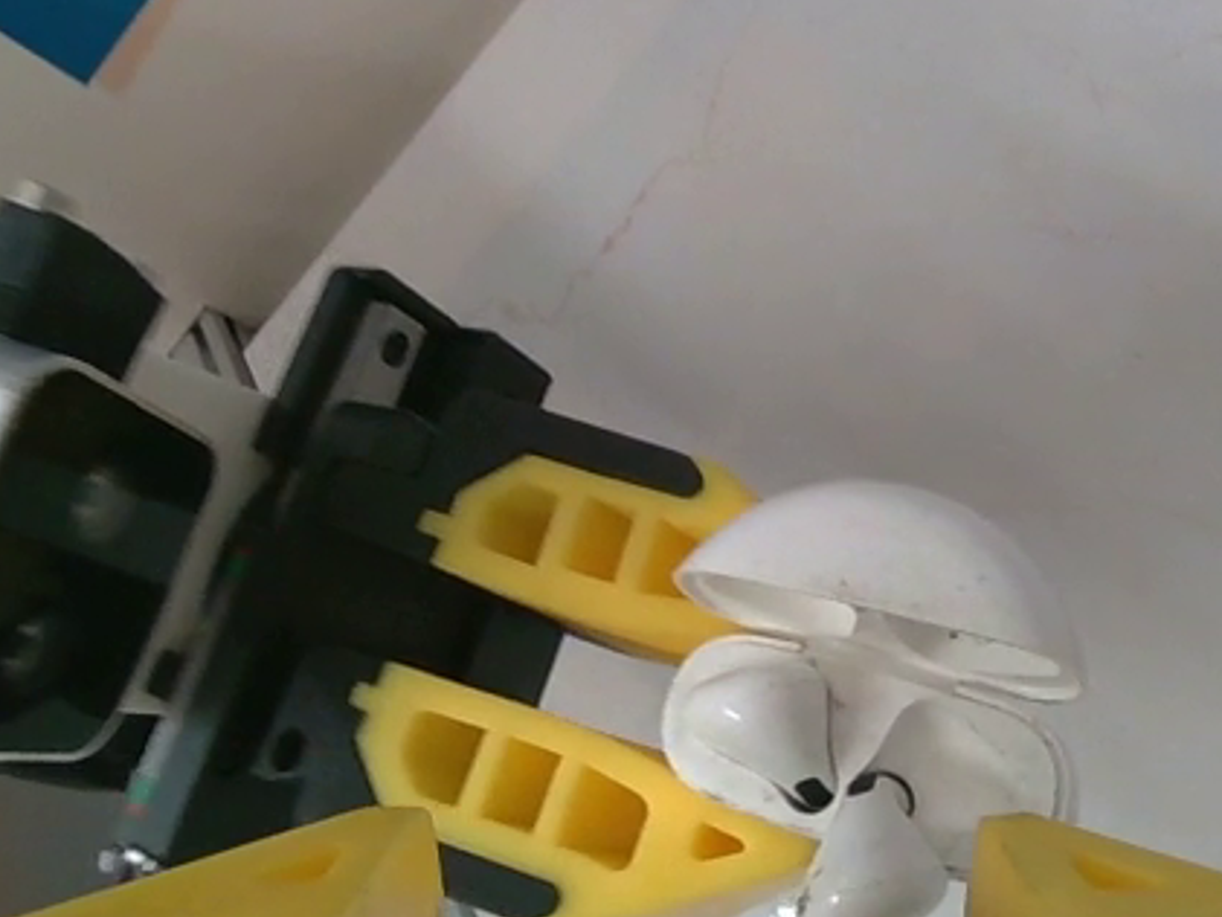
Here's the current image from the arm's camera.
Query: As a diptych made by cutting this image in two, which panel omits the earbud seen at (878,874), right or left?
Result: left
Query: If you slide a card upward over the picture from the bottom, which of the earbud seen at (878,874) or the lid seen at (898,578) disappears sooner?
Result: the earbud
